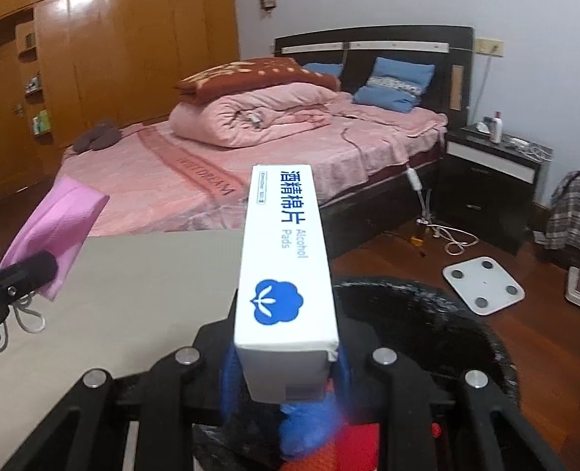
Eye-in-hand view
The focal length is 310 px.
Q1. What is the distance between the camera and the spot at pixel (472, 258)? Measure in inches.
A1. Maybe 47.2 in.

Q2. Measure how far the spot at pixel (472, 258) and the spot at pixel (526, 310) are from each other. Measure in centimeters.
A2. They're about 37.4 cm apart.

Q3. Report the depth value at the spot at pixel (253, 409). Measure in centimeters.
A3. Approximately 28.9 cm.

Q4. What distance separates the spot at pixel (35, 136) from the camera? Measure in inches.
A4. I'd estimate 93.6 in.

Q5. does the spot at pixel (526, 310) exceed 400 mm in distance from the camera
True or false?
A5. true

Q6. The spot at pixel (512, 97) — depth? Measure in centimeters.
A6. About 116.3 cm.

